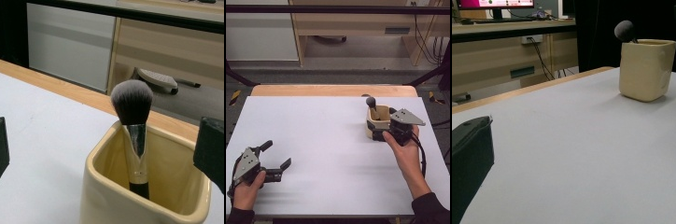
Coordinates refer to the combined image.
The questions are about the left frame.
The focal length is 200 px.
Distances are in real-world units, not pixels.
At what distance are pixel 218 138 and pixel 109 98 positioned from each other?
16.02 inches

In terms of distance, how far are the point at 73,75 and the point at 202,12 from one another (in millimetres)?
1005

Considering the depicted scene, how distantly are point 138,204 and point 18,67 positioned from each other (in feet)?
1.844

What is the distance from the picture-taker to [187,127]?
42.3 centimetres

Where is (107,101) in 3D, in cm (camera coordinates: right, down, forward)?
(-1.1, -2.4, 46.4)

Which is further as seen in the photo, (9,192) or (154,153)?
(9,192)

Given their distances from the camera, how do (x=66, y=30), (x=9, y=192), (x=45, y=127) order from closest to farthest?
(x=9, y=192)
(x=45, y=127)
(x=66, y=30)

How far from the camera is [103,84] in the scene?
158.9 centimetres

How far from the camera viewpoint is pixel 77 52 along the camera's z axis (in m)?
1.562

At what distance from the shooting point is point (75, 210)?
223mm

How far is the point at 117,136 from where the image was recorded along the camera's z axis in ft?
0.618

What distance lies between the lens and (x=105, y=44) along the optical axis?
4.689 ft

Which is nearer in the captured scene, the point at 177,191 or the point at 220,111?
the point at 177,191

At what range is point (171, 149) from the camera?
18.9cm

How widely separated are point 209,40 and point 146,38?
345mm

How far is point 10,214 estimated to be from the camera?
205 millimetres

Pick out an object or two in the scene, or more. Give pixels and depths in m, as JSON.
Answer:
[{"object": "silver ferrule", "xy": [137, 153], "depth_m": 0.178}]

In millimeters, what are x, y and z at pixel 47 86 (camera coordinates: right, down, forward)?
(-160, -64, 492)
